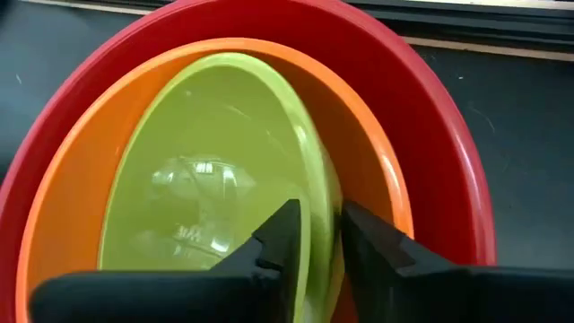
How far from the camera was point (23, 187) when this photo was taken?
0.183 meters

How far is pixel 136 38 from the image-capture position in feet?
0.639

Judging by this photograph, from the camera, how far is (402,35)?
25.4 centimetres

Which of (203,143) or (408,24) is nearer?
(203,143)

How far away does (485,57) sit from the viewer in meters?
0.240

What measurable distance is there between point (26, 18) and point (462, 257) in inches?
26.80

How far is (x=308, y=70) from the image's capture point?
13.7cm

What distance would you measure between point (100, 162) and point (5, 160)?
0.323 metres

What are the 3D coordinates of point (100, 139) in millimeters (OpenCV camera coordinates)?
(-121, -15, 186)

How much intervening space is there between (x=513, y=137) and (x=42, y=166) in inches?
13.08

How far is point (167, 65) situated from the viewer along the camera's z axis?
17.1cm

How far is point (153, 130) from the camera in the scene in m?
0.169

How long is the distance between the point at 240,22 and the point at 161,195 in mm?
120

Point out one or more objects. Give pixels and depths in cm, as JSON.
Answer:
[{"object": "orange bowl", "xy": [73, 206], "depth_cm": 18.1}]

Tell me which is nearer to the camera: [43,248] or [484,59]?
[43,248]

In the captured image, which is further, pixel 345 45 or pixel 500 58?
pixel 500 58

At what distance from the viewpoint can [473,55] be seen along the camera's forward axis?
0.243 metres

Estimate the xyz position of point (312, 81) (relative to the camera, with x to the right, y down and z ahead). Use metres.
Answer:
(0.012, -0.039, 0.138)
